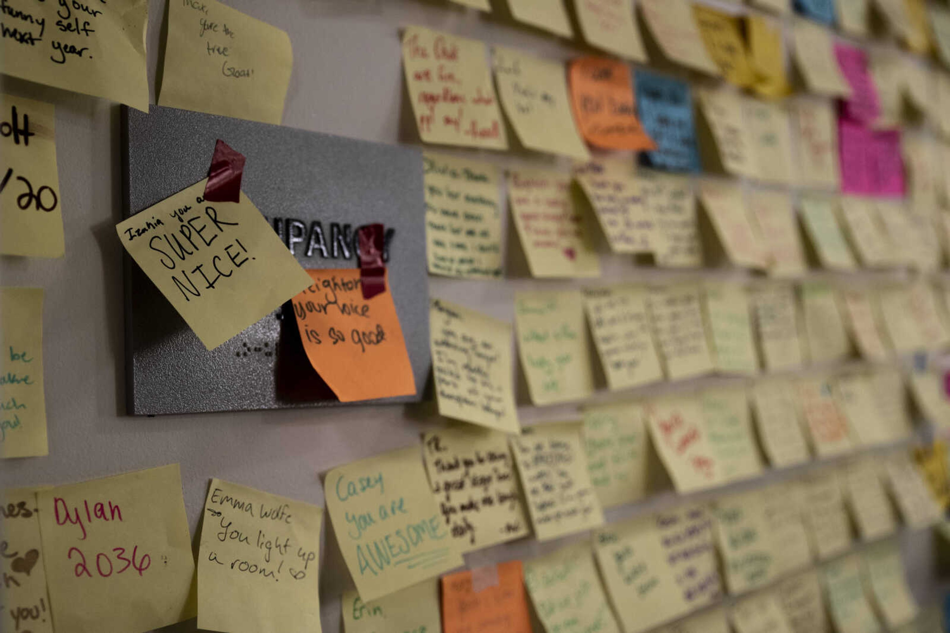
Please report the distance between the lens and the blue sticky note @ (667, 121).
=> About 30.9 in from the camera.
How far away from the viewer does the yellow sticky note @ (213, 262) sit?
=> The camera is 21.1 in from the yellow sticky note @ (213, 262).
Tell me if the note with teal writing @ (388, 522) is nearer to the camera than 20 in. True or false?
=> false
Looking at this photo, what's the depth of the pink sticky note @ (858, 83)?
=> The depth is 38.1 in.
